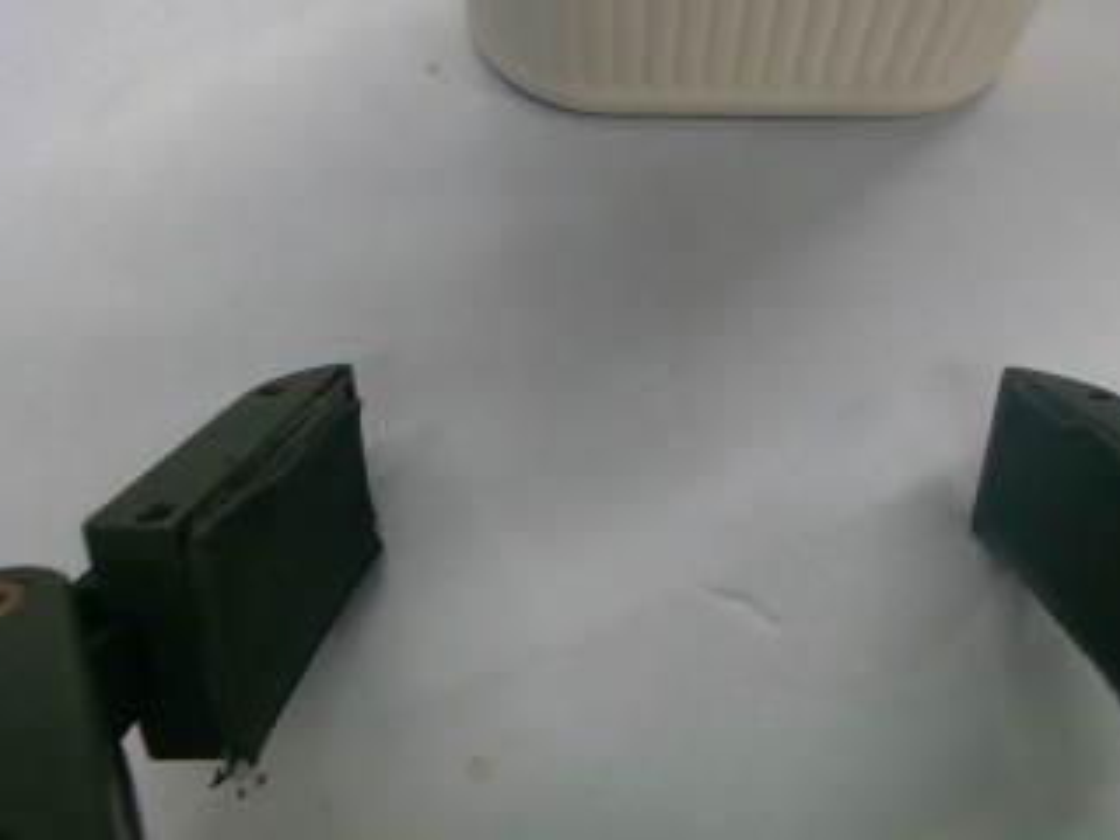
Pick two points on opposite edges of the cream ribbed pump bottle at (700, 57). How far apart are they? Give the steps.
Real span ~ 9.0 cm
Endpoints: (484, 57), (1009, 57)
Span in the image = 1009 - 484 = 525 px
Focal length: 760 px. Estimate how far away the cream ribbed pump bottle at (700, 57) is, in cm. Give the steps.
Depth = focal length * real span / span in the image = 760 * 9.0 / 525 = 13.0 cm
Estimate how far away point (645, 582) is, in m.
0.099
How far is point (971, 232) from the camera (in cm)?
12.3
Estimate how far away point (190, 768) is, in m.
0.087
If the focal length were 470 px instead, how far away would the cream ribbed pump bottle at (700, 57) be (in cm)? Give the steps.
Depth = focal length * real span / span in the image = 470 * 9.0 / 525 = 8.1 cm
